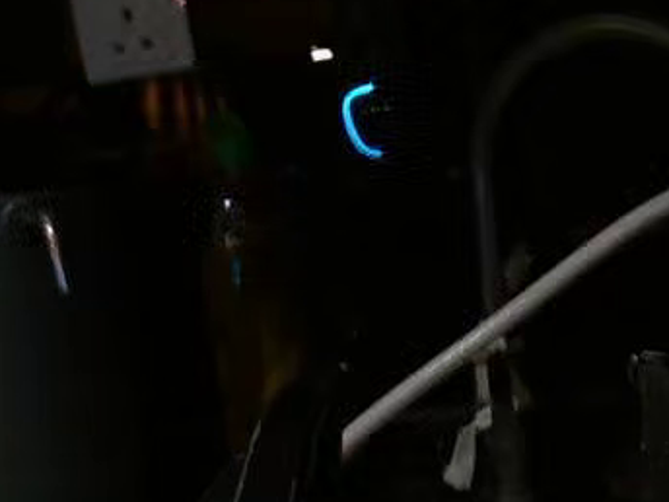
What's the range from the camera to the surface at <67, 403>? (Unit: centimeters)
49.1 centimeters
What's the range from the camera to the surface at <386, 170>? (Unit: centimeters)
55.8 centimeters
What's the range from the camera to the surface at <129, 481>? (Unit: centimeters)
52.2 centimeters
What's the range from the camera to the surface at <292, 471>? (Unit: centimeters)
8.1 centimeters
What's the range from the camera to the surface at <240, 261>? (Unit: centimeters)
50.9 centimeters
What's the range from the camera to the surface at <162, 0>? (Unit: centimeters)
57.4 centimeters
